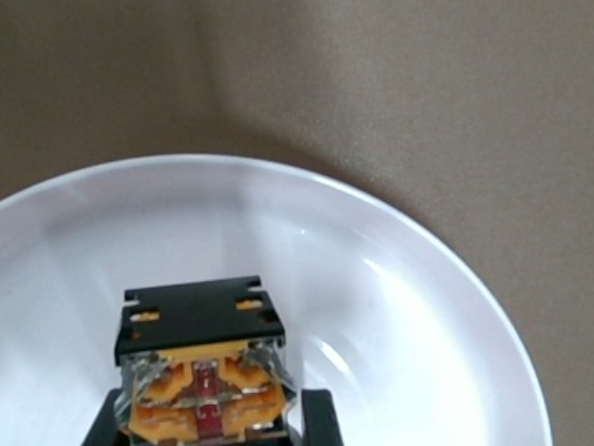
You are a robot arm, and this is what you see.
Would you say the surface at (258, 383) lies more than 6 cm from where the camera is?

Yes

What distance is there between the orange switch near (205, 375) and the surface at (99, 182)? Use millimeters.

53

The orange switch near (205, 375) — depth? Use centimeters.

13.0

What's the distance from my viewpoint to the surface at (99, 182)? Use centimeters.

14.9

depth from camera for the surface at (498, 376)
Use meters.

0.175

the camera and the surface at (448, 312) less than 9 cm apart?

No

